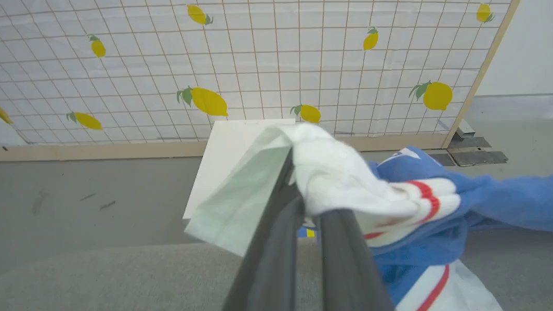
[request] I'm trying to tell which is farther from the camera, the spot at 62,298 or the spot at 504,4.
[reply] The spot at 504,4
[request] How far is the spot at 75,203 away from the spot at 62,298?
[reply] 0.651 m
[request] Where along the depth axis is the spot at 376,139, counting from the camera?
[reply] 0.733 m
[request] In this image, is the spot at 545,282 over 0.3 m away from the camera? Return a boolean.
[reply] False
[request] hey which is further back, the spot at 84,200 or the spot at 73,18
[reply] The spot at 84,200
[request] Tell me how far into the scene the spot at 75,203 sits, measured from the camera.
[reply] 0.742 m
